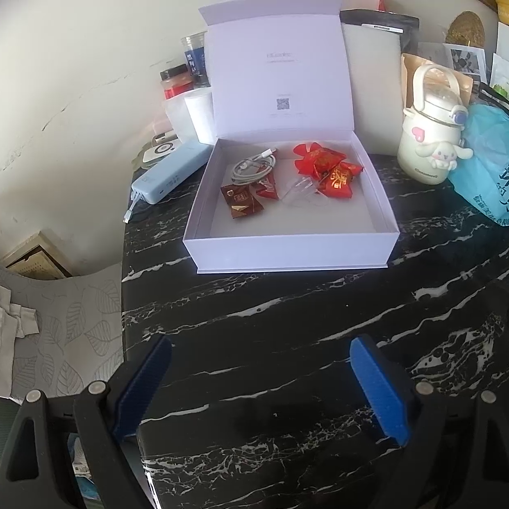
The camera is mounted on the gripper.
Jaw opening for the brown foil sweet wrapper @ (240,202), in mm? 36 millimeters.
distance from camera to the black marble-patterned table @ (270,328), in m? 0.248 meters.
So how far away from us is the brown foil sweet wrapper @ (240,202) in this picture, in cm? 33.4 centimeters.
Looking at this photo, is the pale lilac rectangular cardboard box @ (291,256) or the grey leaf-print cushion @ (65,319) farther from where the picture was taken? The grey leaf-print cushion.
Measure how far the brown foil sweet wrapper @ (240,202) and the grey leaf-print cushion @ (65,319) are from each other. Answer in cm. 69.6 centimeters.
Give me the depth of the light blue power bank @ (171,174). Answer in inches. 15.1 inches.
